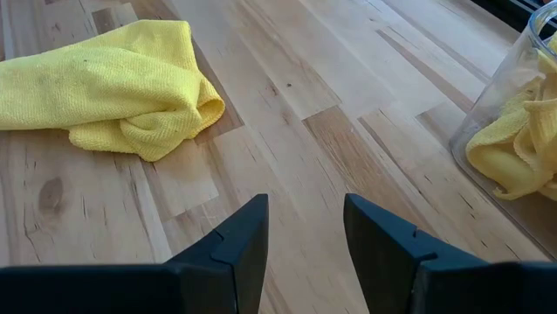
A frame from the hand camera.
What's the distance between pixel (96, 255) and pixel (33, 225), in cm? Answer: 5.5 cm
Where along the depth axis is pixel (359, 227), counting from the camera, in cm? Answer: 8.9 cm
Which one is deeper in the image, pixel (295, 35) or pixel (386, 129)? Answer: Pixel (295, 35)
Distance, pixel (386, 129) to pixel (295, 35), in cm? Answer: 14.6 cm
